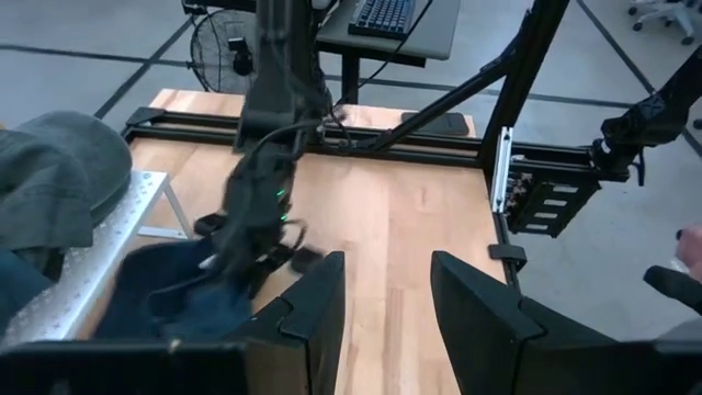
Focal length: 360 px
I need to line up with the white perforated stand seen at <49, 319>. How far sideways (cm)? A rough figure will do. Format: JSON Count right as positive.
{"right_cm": -31}
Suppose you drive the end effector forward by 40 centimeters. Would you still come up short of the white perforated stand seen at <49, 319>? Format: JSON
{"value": false}
